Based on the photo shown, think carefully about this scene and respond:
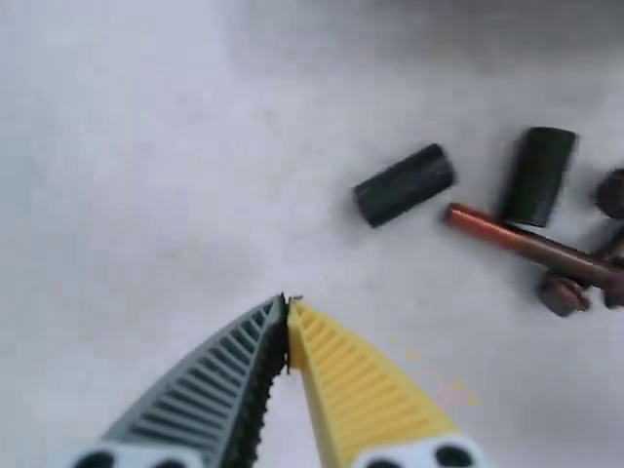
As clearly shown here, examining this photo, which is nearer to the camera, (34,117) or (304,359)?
(304,359)

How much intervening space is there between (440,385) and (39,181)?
0.576 ft

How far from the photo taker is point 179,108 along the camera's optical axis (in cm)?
16.6

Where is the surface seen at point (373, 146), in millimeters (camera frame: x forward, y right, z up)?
(166, 23, 33)

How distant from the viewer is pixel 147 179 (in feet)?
0.555

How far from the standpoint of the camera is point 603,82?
0.161m

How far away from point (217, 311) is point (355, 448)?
106 millimetres

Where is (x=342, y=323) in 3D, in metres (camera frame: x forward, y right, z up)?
(0.174, 0.012, -0.035)

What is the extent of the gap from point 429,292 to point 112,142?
5.30 inches

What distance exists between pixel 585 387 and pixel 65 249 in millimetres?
212

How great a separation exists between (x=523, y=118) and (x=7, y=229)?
0.202m

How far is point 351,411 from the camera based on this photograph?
0.087 m

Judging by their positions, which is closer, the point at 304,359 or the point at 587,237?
the point at 304,359

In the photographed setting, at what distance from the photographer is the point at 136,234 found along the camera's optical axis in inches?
6.76

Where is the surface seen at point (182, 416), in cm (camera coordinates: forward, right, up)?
(8.5, -2.5, -3.5)

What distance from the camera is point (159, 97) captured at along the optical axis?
16.5 centimetres

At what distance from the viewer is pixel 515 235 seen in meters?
0.161

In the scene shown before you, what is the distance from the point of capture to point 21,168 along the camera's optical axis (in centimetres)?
17.0

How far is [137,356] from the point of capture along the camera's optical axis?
17.7 centimetres
